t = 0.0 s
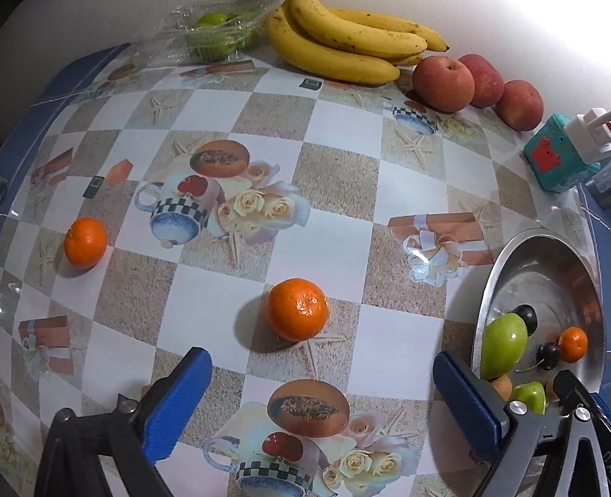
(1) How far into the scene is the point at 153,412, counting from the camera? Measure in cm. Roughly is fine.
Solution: It's 6 cm away.
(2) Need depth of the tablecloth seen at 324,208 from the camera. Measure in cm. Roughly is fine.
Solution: 20 cm from the camera.
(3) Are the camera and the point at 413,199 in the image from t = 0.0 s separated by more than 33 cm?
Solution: no
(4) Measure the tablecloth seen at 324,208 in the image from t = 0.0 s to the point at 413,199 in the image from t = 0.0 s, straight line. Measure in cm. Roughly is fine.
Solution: It's about 8 cm.
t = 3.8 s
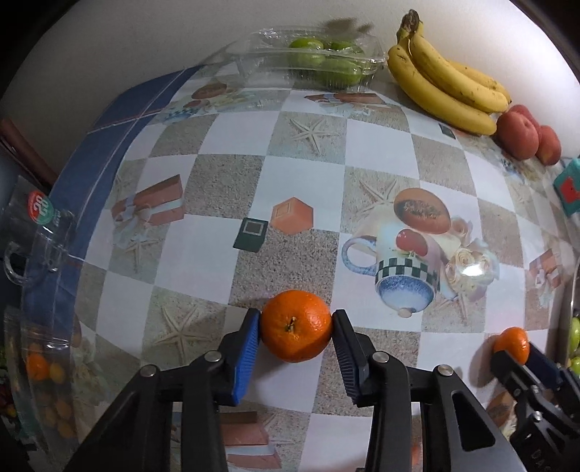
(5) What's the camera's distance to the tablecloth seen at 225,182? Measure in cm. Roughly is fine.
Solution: The camera is 17 cm from the tablecloth seen at 225,182.
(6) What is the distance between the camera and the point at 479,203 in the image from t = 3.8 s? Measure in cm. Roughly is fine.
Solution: About 15 cm.
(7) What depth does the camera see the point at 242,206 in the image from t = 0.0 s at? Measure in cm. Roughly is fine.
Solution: Maybe 19 cm.
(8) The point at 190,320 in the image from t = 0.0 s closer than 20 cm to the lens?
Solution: yes
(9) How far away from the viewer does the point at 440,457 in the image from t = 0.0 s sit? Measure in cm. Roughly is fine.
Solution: I'd say 13 cm.
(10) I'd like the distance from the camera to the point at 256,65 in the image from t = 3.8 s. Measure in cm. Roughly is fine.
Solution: Roughly 19 cm from the viewpoint.
